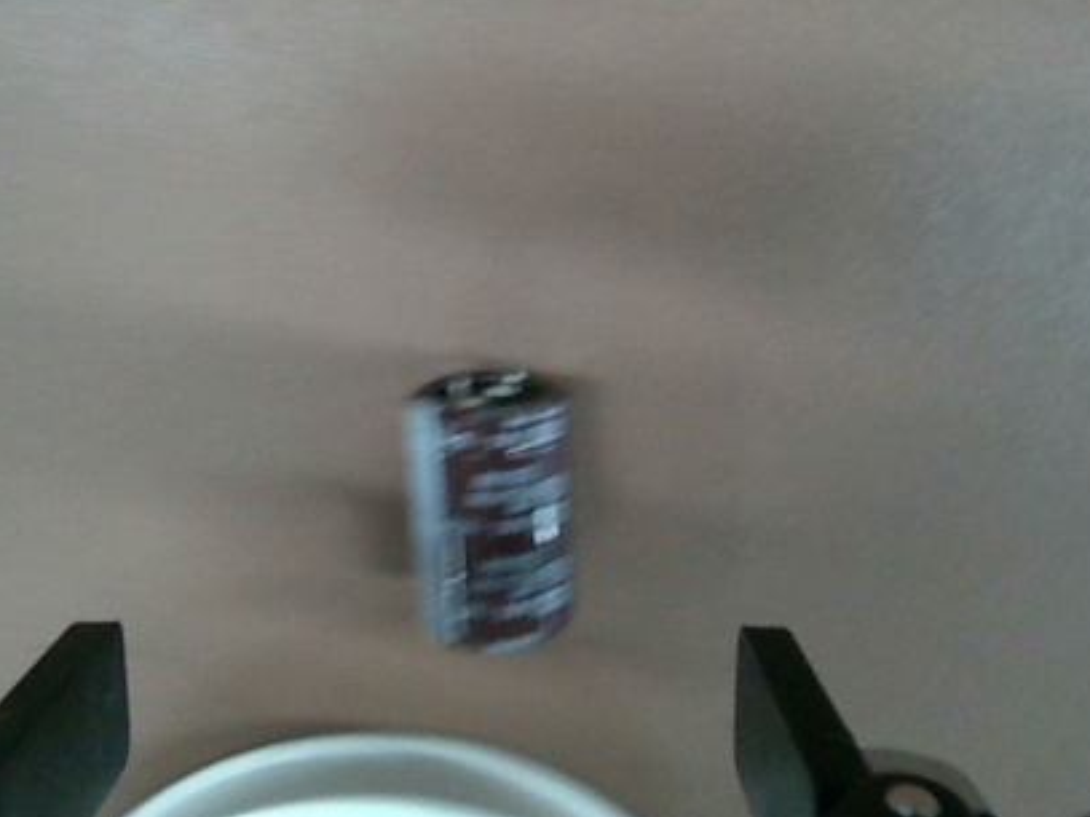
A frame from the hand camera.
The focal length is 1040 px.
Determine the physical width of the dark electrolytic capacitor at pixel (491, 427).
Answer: 0.029 m wide.
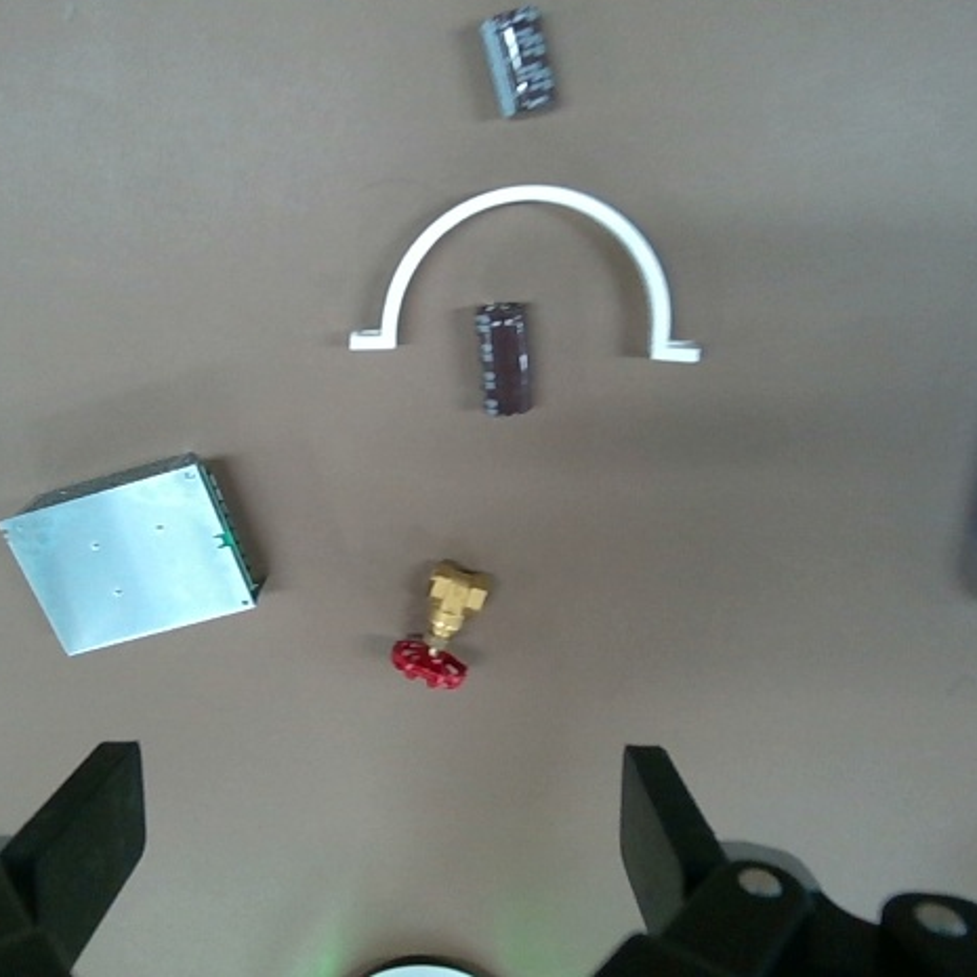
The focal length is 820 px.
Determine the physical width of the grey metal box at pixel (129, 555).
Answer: 0.133 m wide.
